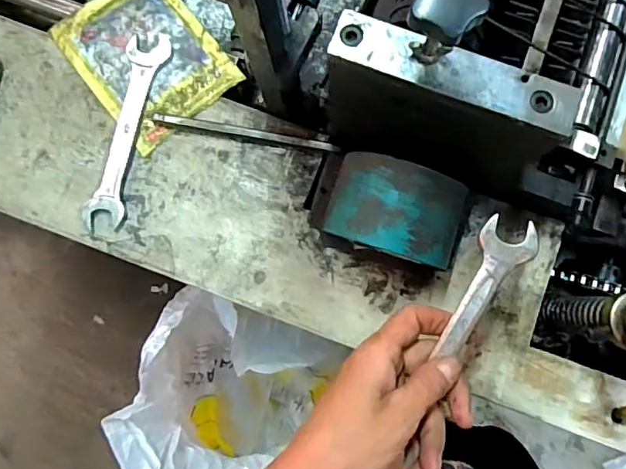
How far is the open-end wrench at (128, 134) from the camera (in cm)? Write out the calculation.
Edge pixels: (145, 37), (92, 235)
Real size parallel to the image plane ~ 17.5 cm
Size in the image = sqrt((145 - 92)**2 + (235 - 37)**2) = 205 px
Focal length ~ 540 px
Distance = focal length * real size / size in the image = 540 * 17.5 / 205 = 46.1 cm
